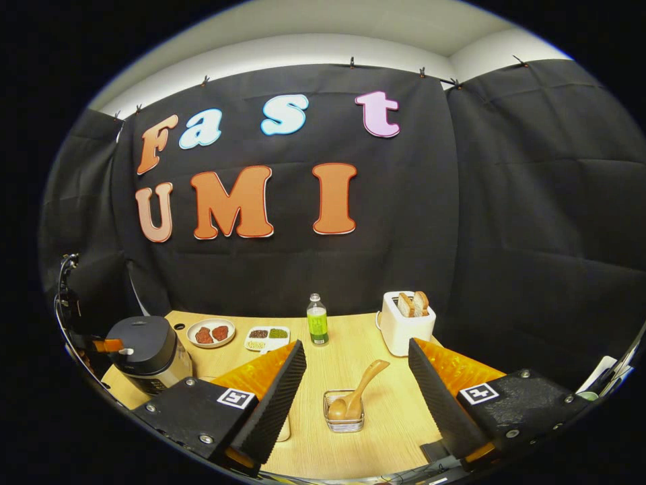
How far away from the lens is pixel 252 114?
75.6 cm

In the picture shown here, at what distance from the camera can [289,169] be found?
0.809 metres

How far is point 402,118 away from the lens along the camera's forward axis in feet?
2.549

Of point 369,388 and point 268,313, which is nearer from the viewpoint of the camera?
point 369,388

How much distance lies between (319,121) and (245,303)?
95.8cm

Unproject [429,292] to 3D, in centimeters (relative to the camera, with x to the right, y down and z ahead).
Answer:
(51.3, 27.4, 92.4)

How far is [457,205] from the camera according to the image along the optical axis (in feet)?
2.793

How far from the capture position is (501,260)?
0.623m

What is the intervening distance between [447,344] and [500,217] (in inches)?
30.68

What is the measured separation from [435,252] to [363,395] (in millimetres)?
761

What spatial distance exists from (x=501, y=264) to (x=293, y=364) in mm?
877

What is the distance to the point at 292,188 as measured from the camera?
0.826m

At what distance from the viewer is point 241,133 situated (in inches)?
30.36

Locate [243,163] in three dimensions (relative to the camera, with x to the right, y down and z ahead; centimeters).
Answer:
(-34.1, -37.0, 79.7)

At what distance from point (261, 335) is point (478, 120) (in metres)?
1.382

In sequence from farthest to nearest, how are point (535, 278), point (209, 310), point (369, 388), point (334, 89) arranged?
point (209, 310) → point (334, 89) → point (535, 278) → point (369, 388)

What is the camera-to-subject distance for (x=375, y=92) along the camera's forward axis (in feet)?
2.433

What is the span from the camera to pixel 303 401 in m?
0.374

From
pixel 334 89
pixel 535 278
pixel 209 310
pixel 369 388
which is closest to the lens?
pixel 369 388

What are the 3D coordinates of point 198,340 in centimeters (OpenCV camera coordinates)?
(-48.2, 40.0, 62.3)

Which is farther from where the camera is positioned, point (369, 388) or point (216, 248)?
point (216, 248)

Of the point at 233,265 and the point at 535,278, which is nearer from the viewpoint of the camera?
the point at 535,278

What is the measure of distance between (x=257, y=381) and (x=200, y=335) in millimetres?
801
